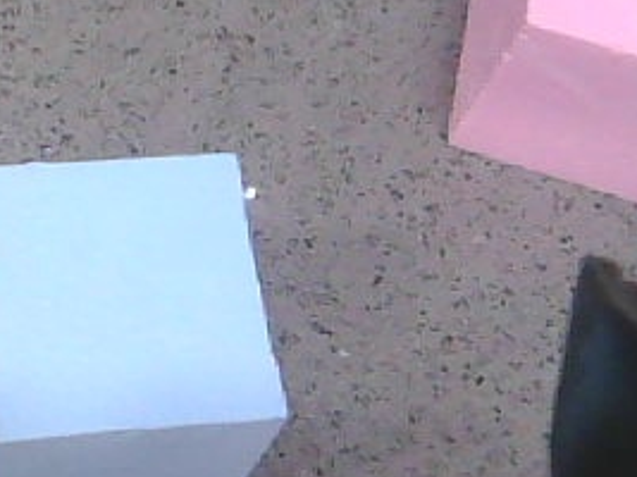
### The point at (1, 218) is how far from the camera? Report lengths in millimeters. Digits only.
238

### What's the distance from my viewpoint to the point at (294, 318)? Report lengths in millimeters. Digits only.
313

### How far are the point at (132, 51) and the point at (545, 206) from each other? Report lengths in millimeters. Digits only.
128

